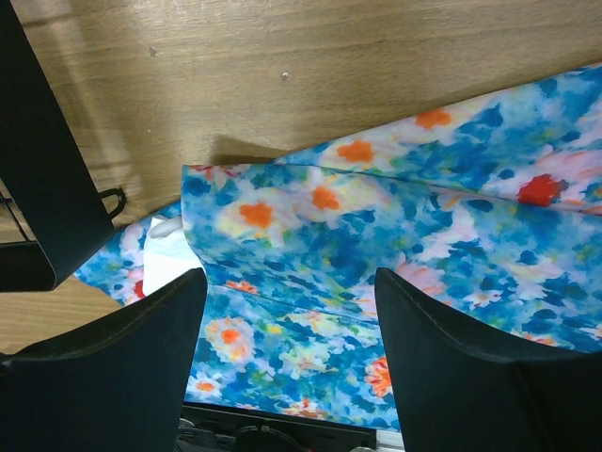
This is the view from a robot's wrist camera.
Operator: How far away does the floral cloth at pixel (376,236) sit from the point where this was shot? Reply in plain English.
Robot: Its depth is about 20.7 centimeters.
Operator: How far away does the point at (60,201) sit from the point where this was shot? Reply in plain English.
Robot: Its depth is about 20.0 centimeters.
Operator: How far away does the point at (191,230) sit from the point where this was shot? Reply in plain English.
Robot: Its depth is about 19.9 centimeters.
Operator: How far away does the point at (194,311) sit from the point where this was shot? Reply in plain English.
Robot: Its depth is about 13.2 centimeters.
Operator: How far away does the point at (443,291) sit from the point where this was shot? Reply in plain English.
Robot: Its depth is about 21.5 centimeters.
